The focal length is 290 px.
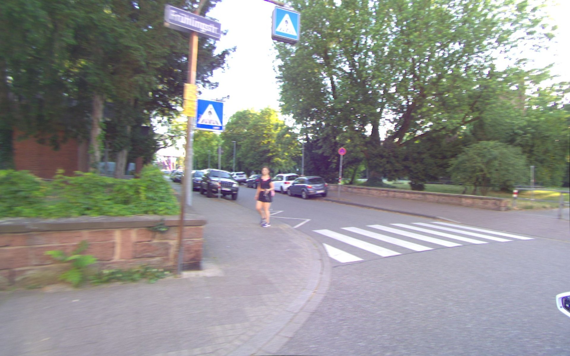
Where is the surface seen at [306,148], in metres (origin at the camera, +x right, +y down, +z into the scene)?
(2.17, -3.44, 32.71)

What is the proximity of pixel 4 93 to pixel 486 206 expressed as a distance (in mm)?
18469

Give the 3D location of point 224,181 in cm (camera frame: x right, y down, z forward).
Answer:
(-366, 8, 1709)

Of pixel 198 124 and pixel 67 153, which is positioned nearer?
pixel 198 124

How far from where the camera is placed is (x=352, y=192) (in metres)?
21.2

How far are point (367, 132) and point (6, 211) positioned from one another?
960 inches

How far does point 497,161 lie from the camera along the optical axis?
1415 centimetres

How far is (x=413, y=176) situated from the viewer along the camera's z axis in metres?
19.2

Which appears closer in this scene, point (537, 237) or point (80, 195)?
point (80, 195)

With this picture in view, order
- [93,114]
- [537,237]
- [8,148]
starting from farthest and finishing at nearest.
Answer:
[8,148] → [93,114] → [537,237]

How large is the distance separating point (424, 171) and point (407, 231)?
1214 cm

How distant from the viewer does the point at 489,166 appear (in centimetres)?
1403

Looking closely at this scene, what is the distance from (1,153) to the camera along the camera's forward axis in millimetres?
10734

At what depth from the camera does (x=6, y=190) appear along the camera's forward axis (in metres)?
3.72

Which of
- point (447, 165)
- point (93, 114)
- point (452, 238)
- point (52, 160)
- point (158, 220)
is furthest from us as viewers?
point (447, 165)

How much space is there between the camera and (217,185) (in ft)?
51.3

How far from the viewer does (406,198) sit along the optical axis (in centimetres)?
1687

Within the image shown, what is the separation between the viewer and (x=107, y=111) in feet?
37.3

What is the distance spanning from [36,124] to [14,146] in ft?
11.5

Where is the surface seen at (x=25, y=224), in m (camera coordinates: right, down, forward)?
(-2.99, 0.48, 3.34)

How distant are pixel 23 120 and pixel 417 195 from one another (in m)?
18.3

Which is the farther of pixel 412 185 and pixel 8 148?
pixel 412 185

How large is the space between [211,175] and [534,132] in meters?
22.1
